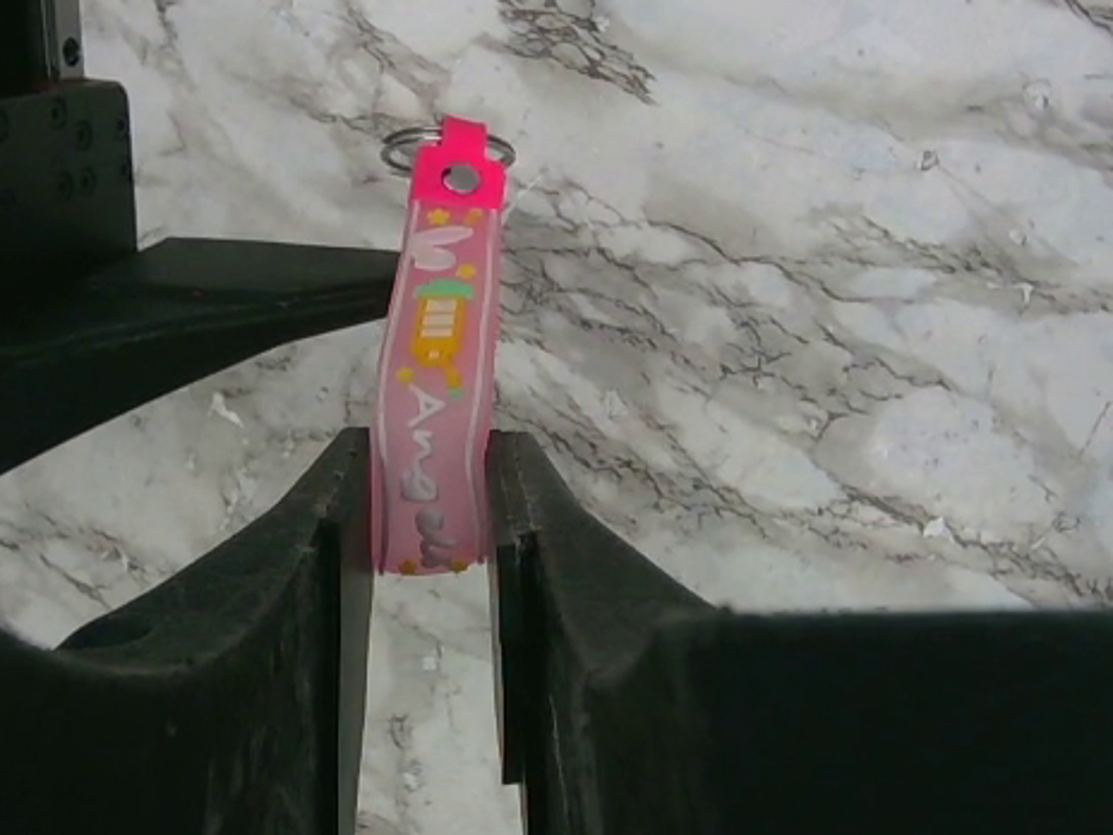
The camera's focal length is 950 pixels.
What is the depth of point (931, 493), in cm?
33.7
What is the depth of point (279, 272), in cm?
19.4
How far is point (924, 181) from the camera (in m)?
0.34
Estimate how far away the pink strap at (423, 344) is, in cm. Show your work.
Actual span ~ 1.7 cm
Edge pixels: (385, 343), (493, 348)
Span in pixels = sqrt((493 - 385)**2 + (348 - 343)**2) = 108 px
Distance = focal length * actual span / span in pixels = 950 * 1.7 / 108 = 15.0 cm
